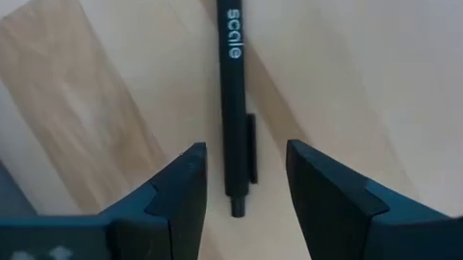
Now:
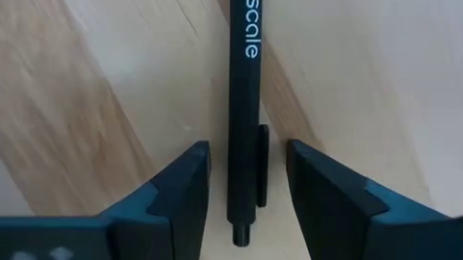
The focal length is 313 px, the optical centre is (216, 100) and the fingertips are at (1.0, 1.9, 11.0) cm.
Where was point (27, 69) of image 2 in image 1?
[63, 77]
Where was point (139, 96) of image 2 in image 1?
[150, 95]
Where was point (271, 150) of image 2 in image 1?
[260, 135]
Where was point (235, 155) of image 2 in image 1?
[228, 139]
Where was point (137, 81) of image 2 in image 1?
[148, 83]
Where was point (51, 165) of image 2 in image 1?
[83, 154]
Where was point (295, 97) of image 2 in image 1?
[276, 91]
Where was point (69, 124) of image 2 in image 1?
[97, 122]
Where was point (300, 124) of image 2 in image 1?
[281, 113]
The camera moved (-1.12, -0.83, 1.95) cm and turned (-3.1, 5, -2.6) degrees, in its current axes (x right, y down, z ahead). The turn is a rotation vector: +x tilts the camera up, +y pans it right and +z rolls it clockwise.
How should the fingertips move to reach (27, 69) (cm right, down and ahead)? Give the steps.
Match in image 1: (63, 77)
Lens distortion: small
With the camera's turn undone = (63, 77) rotated by (3.1, -5, 2.6) degrees = (28, 50)
Disparity in y = 50 - 69 = -19 px
Pixels from centre = 50 - 100 = -50 px
Depth = (focal length · move down - pixels from centre · move ahead) / disparity = (313 · (-0.83) - (-50) · 1.95) / (-19) = (-259.79 - (-97.5)) / (-19) = -162.29 / (-19) = 8.5 cm
Right of the camera = (x - centre x) · depth / focal length = (27 - 216) · 8.5 / 313 = -5.1 cm
Down from the camera = (y - centre y) · depth / focal length = (69 - 100) · 8.5 / 313 = -0.8 cm
From the fingertips = (right, down, depth) - fingertips = (-5.1, -0.8, 8.5) - (1.0, 1.9, 11.0) = (-6.1, -2.7, -2.5) cm
Would closing now pinch that exact spot? no
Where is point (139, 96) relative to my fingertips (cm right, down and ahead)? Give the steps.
Match in image 1: (150, 95)
Lens distortion: small
With the camera's turn undone = (150, 95) rotated by (3.1, -5, 2.6) degrees = (121, 74)
Disparity in y = 74 - 96 = -22 px
Pixels from centre = 74 - 100 = -26 px
Depth = (focal length · move down - pixels from centre · move ahead) / disparity = (313 · (-0.83) - (-26) · 1.95) / (-22) = (-259.79 - (-50.7)) / (-22) = -209.09 / (-22) = 9.5 cm
Right of the camera = (x - centre x) · depth / focal length = (139 - 216) · 9.5 / 313 = -2.3 cm
Down from the camera = (y - centre y) · depth / focal length = (96 - 100) · 9.5 / 313 = -0.1 cm
From the fingertips = (right, down, depth) - fingertips = (-2.3, -0.1, 9.5) - (1.0, 1.9, 11.0) = (-3.3, -2.0, -1.5) cm
Would closing now pinch that exact spot? no
